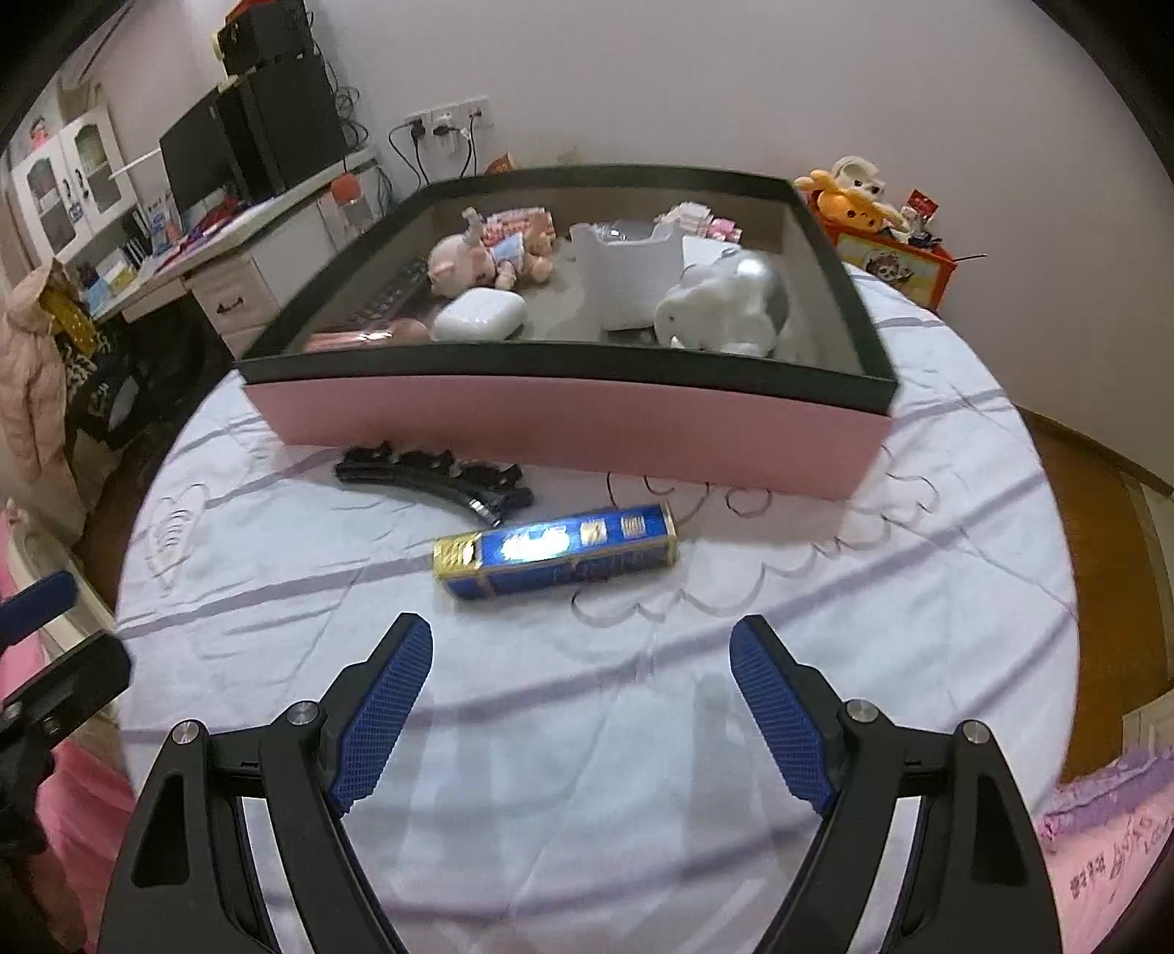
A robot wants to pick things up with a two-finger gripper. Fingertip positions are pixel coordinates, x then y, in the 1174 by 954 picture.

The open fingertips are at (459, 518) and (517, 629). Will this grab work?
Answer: Yes

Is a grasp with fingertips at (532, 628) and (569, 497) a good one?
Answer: Yes

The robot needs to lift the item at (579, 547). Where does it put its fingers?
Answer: [[550, 511], [562, 610]]

